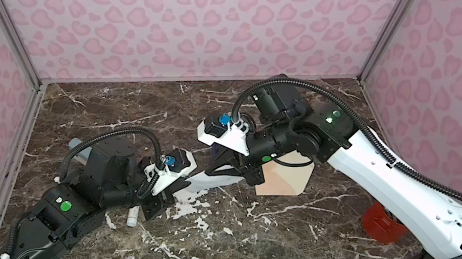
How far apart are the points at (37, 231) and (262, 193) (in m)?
0.641
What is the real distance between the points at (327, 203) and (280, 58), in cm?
52.0
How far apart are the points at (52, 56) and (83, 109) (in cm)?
22.5
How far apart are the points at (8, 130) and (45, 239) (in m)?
0.768
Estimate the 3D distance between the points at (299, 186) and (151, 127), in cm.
47.5
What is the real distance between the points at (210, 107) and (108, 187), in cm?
67.3
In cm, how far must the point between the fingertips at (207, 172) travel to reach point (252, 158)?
10.9
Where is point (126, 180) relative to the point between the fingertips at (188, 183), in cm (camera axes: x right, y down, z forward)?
-10.7, -2.7, -10.3
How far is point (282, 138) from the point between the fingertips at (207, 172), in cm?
17.0
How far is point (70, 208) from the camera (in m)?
0.491
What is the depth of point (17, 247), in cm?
45.5
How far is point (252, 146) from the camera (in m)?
0.589
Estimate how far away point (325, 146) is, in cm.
48.6
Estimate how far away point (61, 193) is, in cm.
50.7
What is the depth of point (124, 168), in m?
0.533
